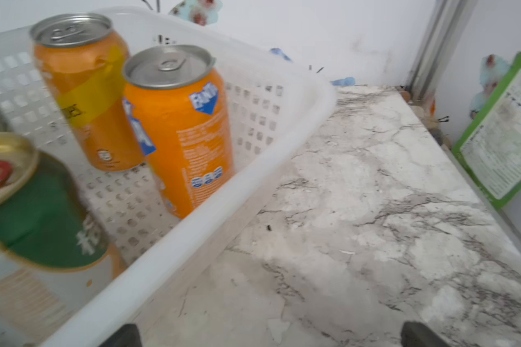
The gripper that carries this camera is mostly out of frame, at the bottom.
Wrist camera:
From the tips of the fingers, how far forward along the approach axis is the orange can at (81,52)?
1) 14.7 cm
2) 28.5 cm
3) 55.4 cm
1) 14.7 cm
From the tips of the fingers, how far forward along the approach axis is the basket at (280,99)?
1) 16.3 cm
2) 5.3 cm
3) 3.0 cm
4) 9.3 cm
1) 16.3 cm
lateral/vertical alignment correction for the orange can at (81,52)
1) left 13.0 cm / down 7.9 cm
2) right 13.0 cm / down 7.9 cm
3) right 13.0 cm / up 7.9 cm
4) left 13.0 cm / up 7.9 cm
4) left 13.0 cm / up 7.9 cm
Compute the x-y correction (gripper frame, no approach) needed to point the gripper at the basket.
1) right 1.1 cm / down 4.7 cm
2) right 1.1 cm / up 4.7 cm
2) right 1.1 cm / up 4.7 cm
